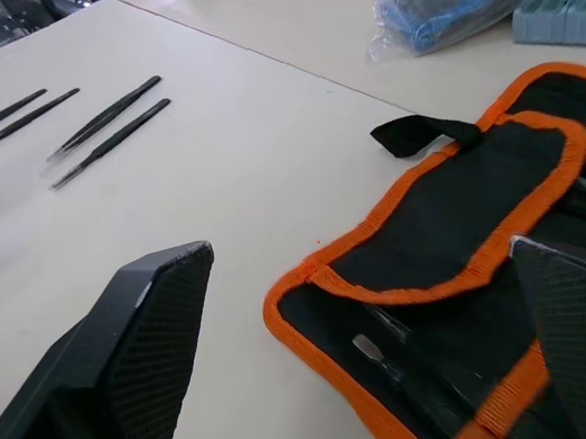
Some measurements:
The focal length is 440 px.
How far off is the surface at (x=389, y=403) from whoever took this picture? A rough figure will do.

149 millimeters

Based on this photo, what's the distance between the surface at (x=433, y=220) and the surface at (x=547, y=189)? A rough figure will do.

52 millimeters

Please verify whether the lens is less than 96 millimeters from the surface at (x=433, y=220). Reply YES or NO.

NO

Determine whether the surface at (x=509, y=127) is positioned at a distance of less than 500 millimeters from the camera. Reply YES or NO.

YES

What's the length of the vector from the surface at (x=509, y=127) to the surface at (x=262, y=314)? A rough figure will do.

160 millimeters

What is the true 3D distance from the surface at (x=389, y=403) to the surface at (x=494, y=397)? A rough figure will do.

35 millimeters

